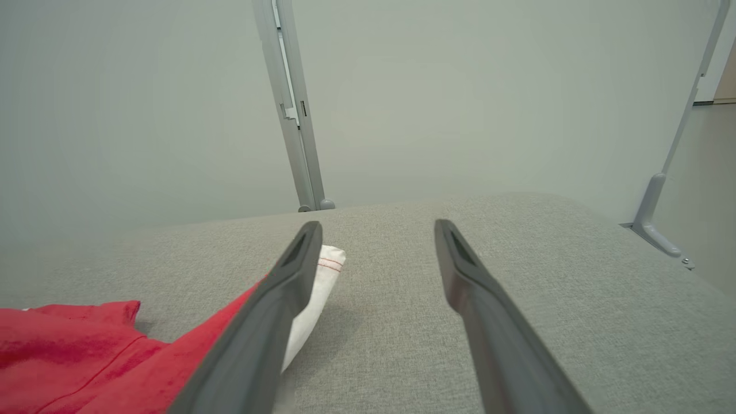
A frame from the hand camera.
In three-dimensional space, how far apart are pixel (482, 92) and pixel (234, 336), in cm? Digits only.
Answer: 74.0
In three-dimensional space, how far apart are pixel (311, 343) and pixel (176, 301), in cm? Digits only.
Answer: 16.2
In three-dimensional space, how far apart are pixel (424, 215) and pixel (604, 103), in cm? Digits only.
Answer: 63.3
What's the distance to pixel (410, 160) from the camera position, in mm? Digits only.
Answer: 739
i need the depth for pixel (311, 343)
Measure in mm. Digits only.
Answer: 233
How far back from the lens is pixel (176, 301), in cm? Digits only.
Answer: 28.8
